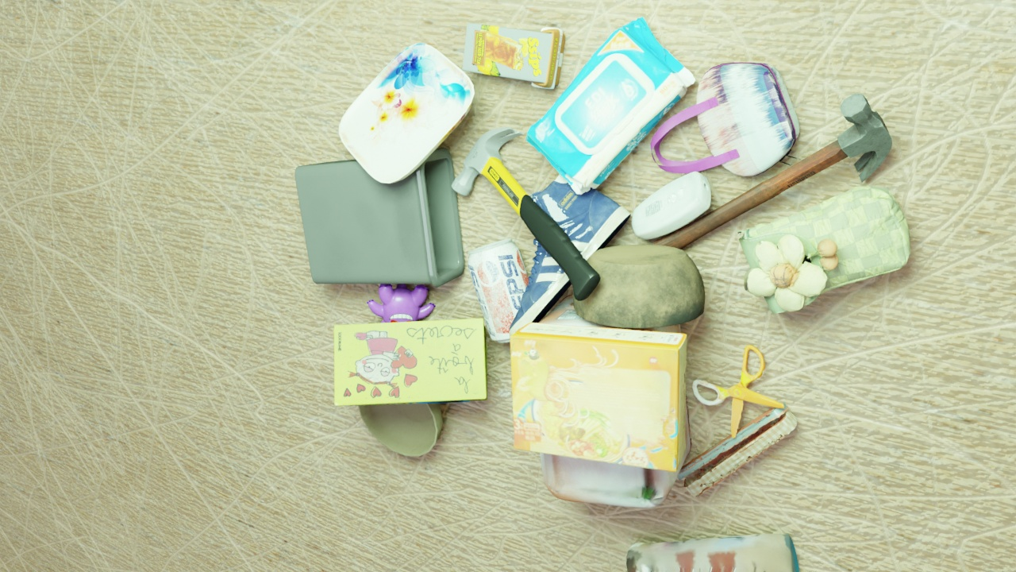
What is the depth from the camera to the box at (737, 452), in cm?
98.6
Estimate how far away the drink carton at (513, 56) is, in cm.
96.7
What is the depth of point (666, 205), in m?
0.913
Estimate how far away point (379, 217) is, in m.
1.038
